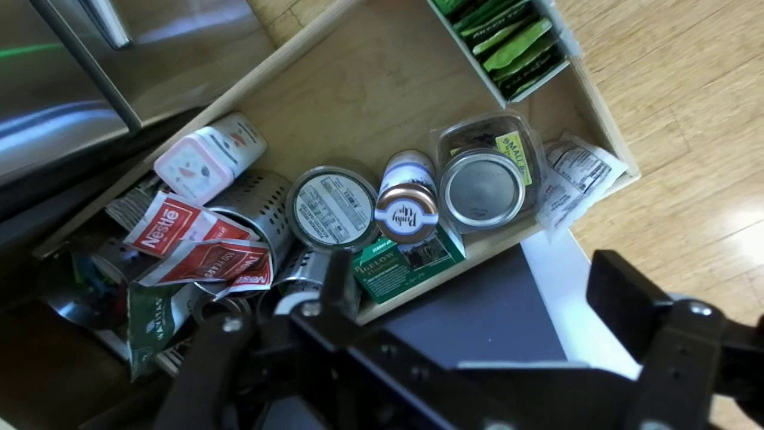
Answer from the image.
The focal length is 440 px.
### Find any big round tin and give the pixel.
333,207

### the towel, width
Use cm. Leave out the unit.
No towel in view.

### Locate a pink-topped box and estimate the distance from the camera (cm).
205,157, 45.1 cm

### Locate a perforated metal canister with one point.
256,206

